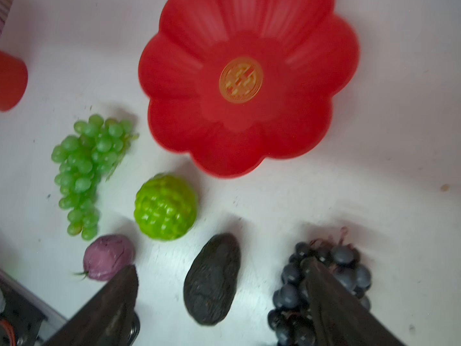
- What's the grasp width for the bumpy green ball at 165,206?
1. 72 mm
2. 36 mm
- 1
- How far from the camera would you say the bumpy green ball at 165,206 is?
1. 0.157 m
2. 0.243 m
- 2
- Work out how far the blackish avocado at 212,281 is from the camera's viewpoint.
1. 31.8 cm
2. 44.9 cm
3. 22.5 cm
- 3
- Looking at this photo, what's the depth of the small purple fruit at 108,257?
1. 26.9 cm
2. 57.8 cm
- 1
